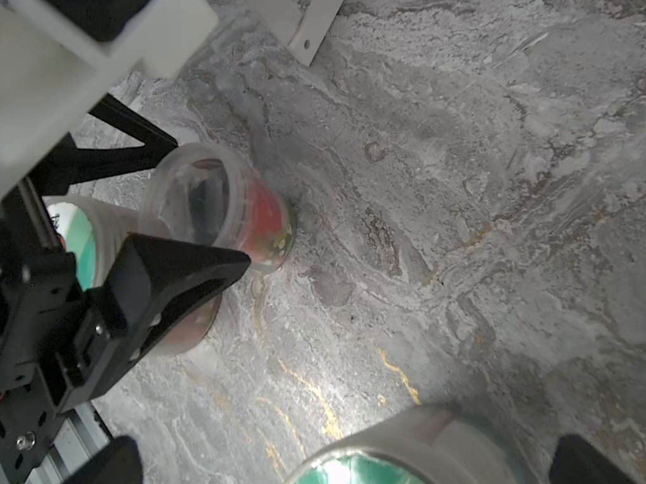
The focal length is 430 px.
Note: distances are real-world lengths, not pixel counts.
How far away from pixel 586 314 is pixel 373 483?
121mm

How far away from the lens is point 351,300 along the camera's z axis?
241mm

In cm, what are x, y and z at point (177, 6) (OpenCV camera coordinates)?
(-4.7, -7.2, 14.0)

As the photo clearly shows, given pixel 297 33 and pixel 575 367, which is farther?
pixel 297 33

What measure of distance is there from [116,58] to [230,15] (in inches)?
8.69

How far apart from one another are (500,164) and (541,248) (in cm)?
4.5

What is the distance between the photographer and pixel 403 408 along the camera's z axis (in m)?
0.217

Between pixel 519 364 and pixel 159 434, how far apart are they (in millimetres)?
225

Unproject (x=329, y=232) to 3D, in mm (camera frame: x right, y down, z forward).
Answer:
(4, -6, 255)

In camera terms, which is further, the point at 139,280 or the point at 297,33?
the point at 297,33

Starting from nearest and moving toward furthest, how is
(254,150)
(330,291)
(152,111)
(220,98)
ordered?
(330,291) → (254,150) → (220,98) → (152,111)

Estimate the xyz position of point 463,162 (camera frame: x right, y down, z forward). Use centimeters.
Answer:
(7.5, -4.0, 22.3)

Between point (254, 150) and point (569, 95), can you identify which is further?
point (254, 150)

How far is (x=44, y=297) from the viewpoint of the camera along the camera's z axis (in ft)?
0.510

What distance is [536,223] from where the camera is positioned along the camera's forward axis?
201 mm

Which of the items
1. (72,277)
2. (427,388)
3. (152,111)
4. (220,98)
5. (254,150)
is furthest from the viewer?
(152,111)

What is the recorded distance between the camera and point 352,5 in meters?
0.276

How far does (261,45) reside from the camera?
30.8 cm

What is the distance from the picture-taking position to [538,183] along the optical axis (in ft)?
0.667

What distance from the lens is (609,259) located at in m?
0.184

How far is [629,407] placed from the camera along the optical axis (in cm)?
17.3

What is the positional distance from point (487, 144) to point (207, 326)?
19.9cm

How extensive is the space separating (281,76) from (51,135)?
0.585 feet
